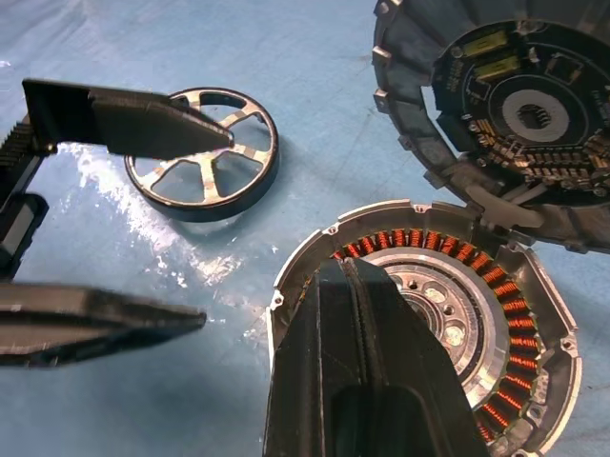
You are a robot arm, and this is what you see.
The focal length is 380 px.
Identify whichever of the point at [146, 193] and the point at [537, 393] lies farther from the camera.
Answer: The point at [146, 193].
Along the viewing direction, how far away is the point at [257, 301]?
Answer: 18.0 centimeters.
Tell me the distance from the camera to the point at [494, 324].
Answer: 12.1 centimeters.
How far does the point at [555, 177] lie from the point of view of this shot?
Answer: 10.5 centimeters.
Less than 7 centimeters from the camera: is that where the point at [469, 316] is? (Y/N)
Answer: N.
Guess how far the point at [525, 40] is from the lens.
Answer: 8.1 centimeters.
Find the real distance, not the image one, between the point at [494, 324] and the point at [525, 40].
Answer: 8.3 centimeters.
